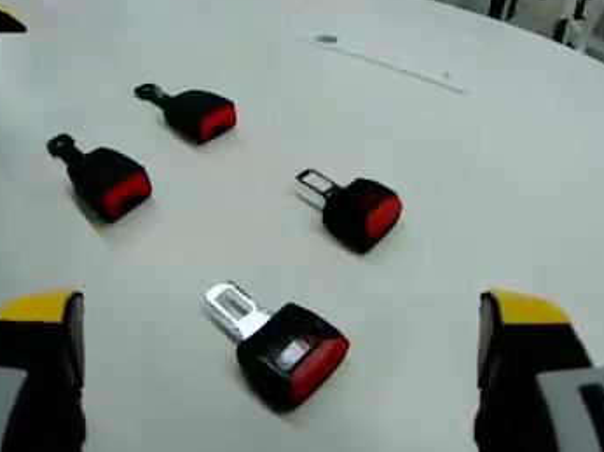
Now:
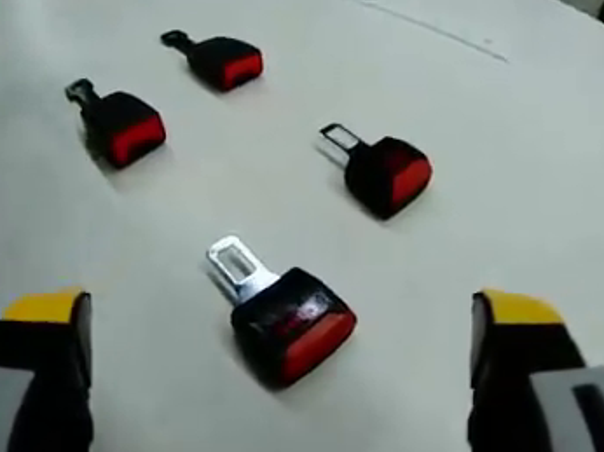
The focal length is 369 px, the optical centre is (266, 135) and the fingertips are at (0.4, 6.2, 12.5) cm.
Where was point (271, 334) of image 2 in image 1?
[276, 363]
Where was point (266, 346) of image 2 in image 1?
[272, 374]
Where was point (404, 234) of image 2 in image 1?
[382, 266]
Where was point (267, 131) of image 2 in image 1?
[246, 180]
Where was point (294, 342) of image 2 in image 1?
[297, 368]
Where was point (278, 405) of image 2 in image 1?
[286, 426]
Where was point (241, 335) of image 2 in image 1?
[247, 368]
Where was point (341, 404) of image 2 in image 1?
[341, 422]
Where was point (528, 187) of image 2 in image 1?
[495, 211]
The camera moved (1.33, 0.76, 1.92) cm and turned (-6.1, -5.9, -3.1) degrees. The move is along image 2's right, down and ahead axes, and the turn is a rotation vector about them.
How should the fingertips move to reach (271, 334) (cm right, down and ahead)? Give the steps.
In image 1: (276, 363)
Lens distortion: large, but it mostly cancels out here
With the camera's turn undone = (276, 363) rotated by (6.1, 5.9, 3.1) degrees = (302, 314)
Disparity in x = 302 - 271 = 31 px
Pixels from centre = 302 - 266 = 36 px
Depth = (focal length · move right - pixels from centre · move ahead) / disparity = (369 · 1.33 - 36 · 1.92) / 31 = (490.77 - 69.12) / 31 = 421.65 / 31 = 13.6 cm
Right of the camera ≈ 0.2 cm
Down from the camera ≈ 8.2 cm
Offset = (right, down, depth) - fingertips = (0.2, 8.2, 13.6) - (0.4, 6.2, 12.5) = (-0.2, 2.0, 1.1) cm
Would closing now pinch that exact spot? no
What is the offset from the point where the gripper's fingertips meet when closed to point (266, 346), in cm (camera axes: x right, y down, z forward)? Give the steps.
In image 1: (272, 374)
Lens distortion: large, but it mostly cancels out here
With the camera's turn undone = (272, 374) rotated by (6.1, 5.9, 3.1) degrees = (297, 324)
Disparity in x = 297 - 266 = 31 px
Pixels from centre = 297 - 266 = 31 px
Depth = (focal length · move right - pixels from centre · move ahead) / disparity = (369 · 1.33 - 31 · 1.92) / 31 = (490.77 - 59.52) / 31 = 431.25 / 31 = 13.9 cm
Right of the camera ≈ 0.0 cm
Down from the camera ≈ 9.0 cm
Offset = (right, down, depth) - fingertips = (0.0, 9.0, 13.9) - (0.4, 6.2, 12.5) = (-0.4, 2.8, 1.4) cm
Would closing now pinch that exact spot? no
